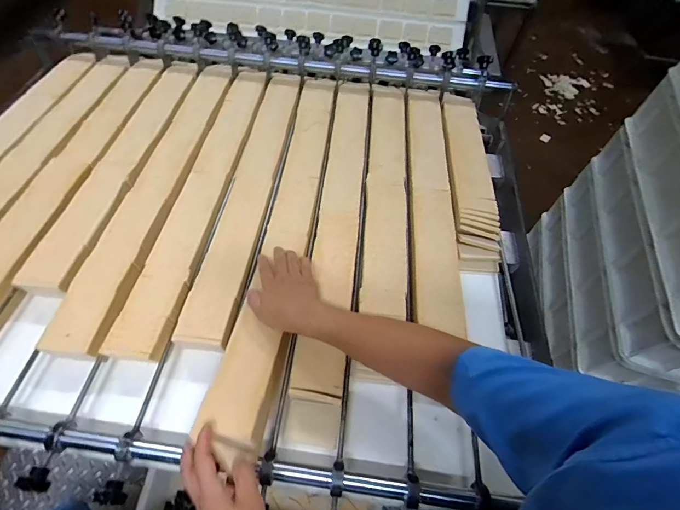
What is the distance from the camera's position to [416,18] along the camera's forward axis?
1172mm

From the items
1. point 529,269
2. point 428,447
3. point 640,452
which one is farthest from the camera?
point 529,269

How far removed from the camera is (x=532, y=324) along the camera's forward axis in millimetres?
603

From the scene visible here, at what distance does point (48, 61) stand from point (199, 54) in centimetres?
42.3

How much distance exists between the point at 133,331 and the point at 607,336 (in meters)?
0.992

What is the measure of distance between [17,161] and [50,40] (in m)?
0.413

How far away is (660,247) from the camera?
741 millimetres

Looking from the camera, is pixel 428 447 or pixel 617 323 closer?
pixel 428 447

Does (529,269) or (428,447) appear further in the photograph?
(529,269)

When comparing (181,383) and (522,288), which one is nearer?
(181,383)

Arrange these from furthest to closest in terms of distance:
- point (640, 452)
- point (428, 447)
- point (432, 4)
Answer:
1. point (432, 4)
2. point (428, 447)
3. point (640, 452)

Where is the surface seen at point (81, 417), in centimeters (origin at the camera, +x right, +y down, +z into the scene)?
(-37.3, 23.4, 49.4)

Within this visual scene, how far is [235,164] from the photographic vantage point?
0.715 meters

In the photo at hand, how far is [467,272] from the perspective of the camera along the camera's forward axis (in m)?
0.648

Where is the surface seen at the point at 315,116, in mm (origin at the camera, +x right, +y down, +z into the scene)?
(-57, -320, 790)

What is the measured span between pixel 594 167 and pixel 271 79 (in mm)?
973

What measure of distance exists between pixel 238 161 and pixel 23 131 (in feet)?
1.526

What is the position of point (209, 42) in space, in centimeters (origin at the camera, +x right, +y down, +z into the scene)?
(-38.7, -62.9, 101.5)

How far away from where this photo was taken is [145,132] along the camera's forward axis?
2.446ft

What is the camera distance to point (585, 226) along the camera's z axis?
101.5 cm

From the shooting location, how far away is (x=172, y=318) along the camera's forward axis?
1.747 feet

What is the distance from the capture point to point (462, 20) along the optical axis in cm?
112.3

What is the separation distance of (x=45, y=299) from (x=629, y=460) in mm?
810
